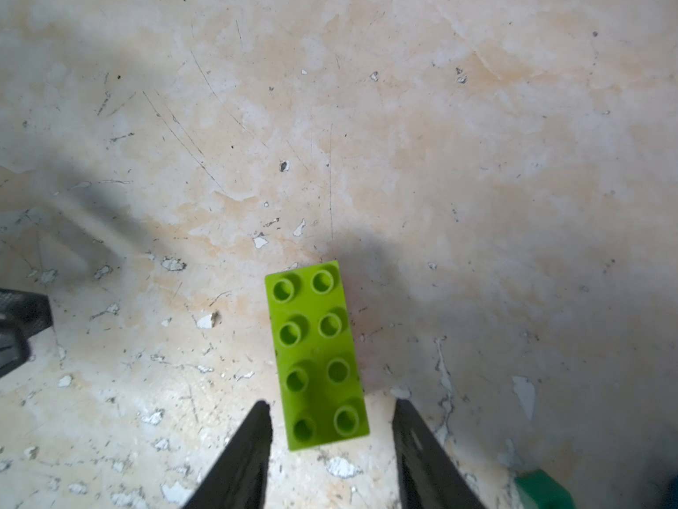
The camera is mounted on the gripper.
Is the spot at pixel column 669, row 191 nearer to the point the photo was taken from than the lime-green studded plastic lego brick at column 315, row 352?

no

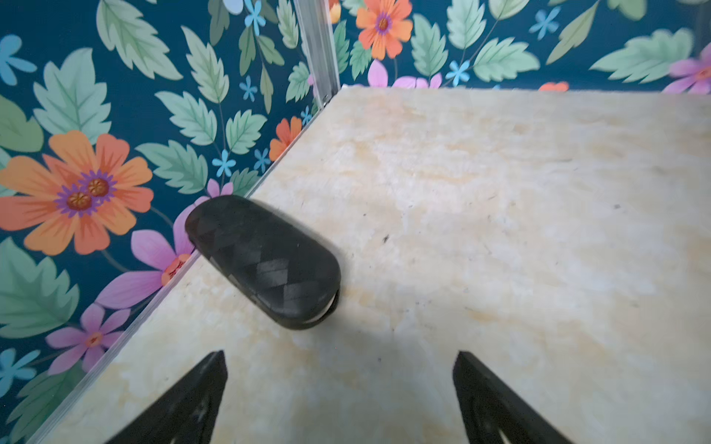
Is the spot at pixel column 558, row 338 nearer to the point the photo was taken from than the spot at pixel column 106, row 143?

yes

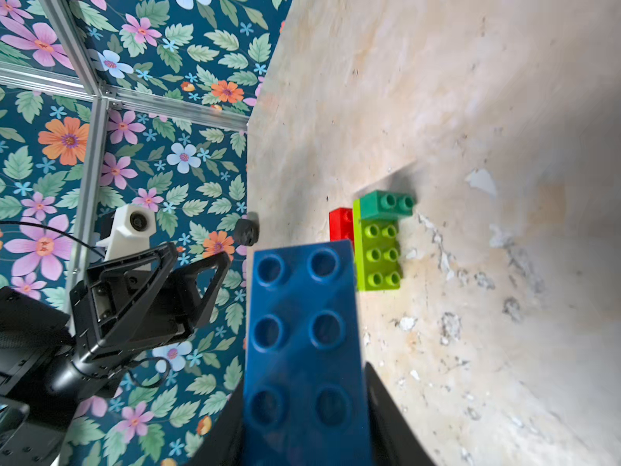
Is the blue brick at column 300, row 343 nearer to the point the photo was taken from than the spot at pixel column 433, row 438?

yes

